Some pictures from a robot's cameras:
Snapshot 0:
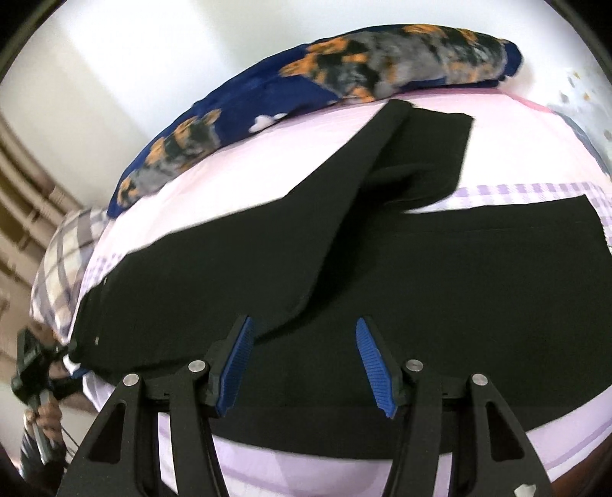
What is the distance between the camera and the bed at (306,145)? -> 12.4 in
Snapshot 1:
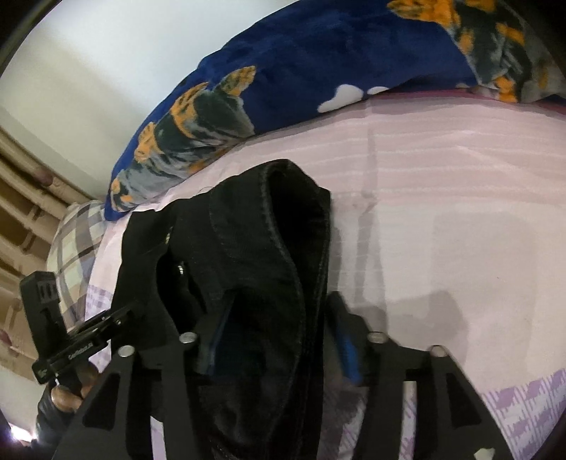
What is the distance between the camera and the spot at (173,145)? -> 9.2 in
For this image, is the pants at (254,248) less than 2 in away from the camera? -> Nope
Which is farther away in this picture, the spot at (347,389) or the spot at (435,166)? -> The spot at (435,166)
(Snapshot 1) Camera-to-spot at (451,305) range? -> 3.5 in
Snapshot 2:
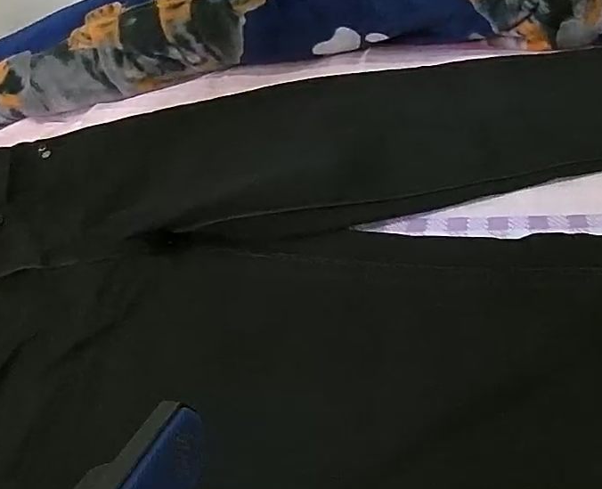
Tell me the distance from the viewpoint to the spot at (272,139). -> 17.0 in
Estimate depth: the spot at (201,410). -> 10.7 in
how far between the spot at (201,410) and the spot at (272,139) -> 9.1 in
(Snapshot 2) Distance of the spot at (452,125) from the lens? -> 15.7 in
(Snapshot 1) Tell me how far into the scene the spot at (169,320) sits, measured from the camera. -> 5.4 in
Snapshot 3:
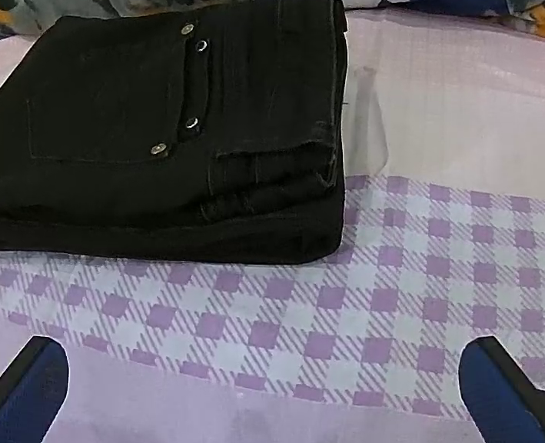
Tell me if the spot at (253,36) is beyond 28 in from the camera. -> Nope
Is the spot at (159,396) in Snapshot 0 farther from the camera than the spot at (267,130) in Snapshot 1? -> Nope
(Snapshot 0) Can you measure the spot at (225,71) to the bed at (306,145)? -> 12.7 in
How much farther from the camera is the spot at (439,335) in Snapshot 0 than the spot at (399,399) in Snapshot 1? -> 3.6 in
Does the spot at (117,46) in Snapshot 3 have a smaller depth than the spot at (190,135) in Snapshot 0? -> Yep
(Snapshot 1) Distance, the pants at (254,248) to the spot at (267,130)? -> 7.0 in
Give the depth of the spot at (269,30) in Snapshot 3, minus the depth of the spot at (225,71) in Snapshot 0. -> -4.0 in
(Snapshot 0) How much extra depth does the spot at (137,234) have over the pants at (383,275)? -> 9.3 in
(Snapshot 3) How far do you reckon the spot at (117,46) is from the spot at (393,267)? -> 9.8 in
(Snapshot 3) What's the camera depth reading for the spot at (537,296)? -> 8.4 in
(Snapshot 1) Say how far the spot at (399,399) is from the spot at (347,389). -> 2.5 in
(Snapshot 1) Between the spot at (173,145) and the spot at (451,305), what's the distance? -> 12.3 in
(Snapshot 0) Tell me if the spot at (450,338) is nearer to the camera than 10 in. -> Yep
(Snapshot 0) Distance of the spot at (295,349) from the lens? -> 6.8 in
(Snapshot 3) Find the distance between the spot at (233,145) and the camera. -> 9.2 in
